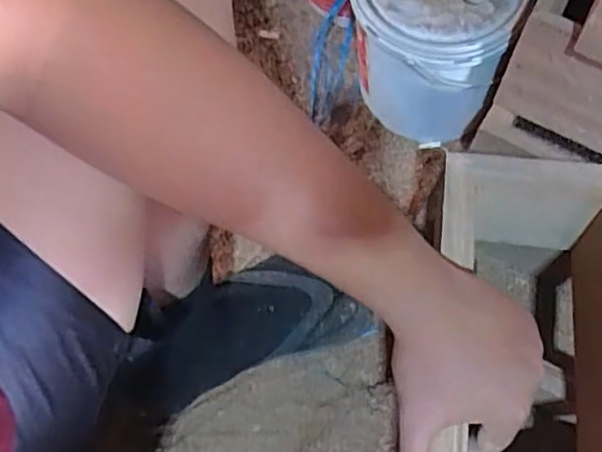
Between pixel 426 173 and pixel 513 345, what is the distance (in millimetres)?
367

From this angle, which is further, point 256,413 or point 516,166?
point 256,413

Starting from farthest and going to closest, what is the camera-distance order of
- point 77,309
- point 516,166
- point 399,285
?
point 516,166, point 77,309, point 399,285

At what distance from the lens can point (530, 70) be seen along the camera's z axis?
539 mm

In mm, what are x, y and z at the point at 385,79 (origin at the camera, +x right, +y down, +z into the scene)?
(88, -151, 667)

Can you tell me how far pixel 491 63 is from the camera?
58.5 centimetres

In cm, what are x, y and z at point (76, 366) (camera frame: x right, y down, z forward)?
(-13.1, 8.4, 42.4)

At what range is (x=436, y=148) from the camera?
2.387ft

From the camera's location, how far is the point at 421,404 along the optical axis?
390mm

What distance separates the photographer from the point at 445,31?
57.1 cm

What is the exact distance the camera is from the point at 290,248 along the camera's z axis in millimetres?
345

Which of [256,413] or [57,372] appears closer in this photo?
[57,372]

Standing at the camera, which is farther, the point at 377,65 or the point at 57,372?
the point at 377,65

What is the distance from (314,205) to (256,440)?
408mm

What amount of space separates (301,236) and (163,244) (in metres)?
0.178

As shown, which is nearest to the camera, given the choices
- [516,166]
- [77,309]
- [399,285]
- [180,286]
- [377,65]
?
[399,285]

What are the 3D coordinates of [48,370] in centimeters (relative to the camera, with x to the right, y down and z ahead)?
(-14.4, 8.4, 41.7)

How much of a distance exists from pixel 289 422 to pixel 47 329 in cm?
33.1

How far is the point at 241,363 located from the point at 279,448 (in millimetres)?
92

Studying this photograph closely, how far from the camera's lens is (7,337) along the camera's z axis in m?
0.402

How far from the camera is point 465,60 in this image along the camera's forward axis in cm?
57.5

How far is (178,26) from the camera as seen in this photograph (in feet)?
1.015

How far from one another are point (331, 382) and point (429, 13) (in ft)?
1.236
